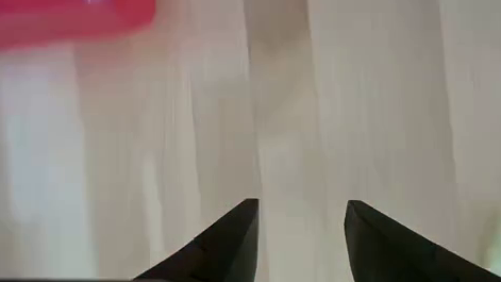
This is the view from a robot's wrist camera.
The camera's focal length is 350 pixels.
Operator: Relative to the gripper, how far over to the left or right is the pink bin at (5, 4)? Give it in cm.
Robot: 23.3 centimetres to the left or so.
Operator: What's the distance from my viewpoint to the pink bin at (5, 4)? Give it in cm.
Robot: Estimated at 28.3 centimetres.
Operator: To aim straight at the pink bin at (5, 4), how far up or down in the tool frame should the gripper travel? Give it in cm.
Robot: The pink bin at (5, 4) is 7.7 centimetres up.
